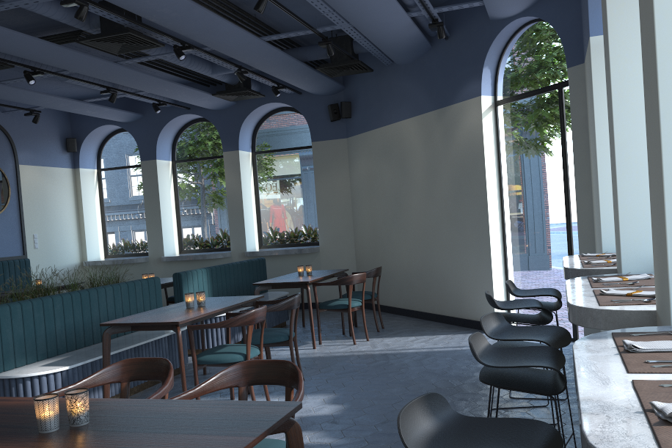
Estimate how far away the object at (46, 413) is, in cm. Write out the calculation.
Opposite edges: (45, 394), (47, 433)
Physical size: about 13.4 cm
Size in pixels = sqrt((47 - 45)^2 + (433 - 394)^2) = 39 px
Focal length: about 650 px
Depth = focal length * physical size / size in pixels = 650 * 13.4 / 39 = 223.3 cm
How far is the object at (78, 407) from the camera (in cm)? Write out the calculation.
Opposite edges: (76, 389), (80, 426)
Physical size: about 13.1 cm
Size in pixels = sqrt((80 - 76)^2 + (426 - 389)^2) = 37 px
Depth = focal length * physical size / size in pixels = 650 * 13.1 / 37 = 230.1 cm
